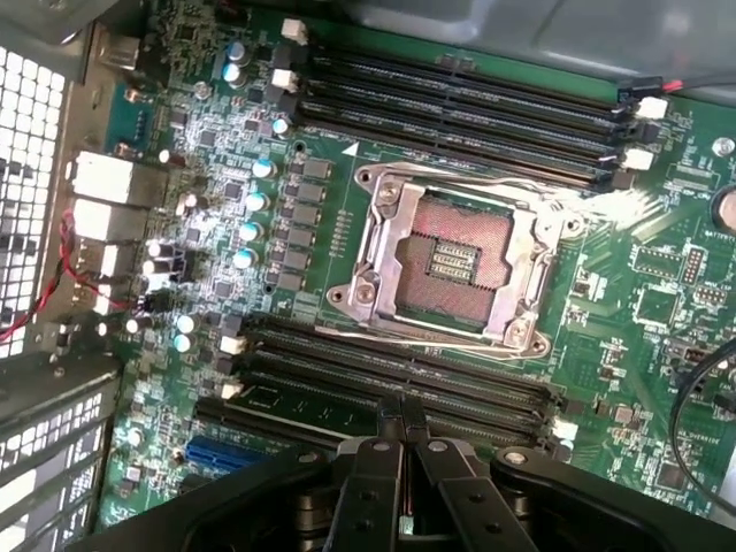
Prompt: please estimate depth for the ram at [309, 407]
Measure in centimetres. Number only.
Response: 19.9

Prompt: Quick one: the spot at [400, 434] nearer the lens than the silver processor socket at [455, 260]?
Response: Yes

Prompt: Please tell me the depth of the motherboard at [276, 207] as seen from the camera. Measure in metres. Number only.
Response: 0.208

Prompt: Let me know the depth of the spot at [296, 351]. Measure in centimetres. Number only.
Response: 20.9

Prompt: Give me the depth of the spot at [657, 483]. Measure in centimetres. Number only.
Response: 20.5

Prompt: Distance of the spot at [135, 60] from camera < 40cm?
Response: Yes

